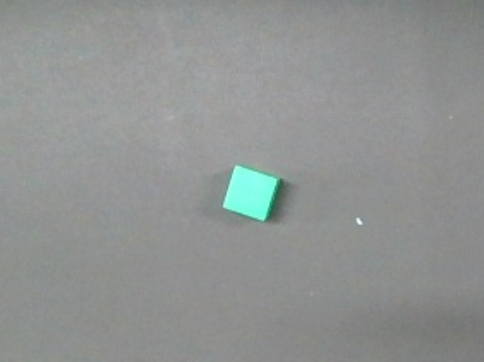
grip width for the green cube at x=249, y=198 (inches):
1.5
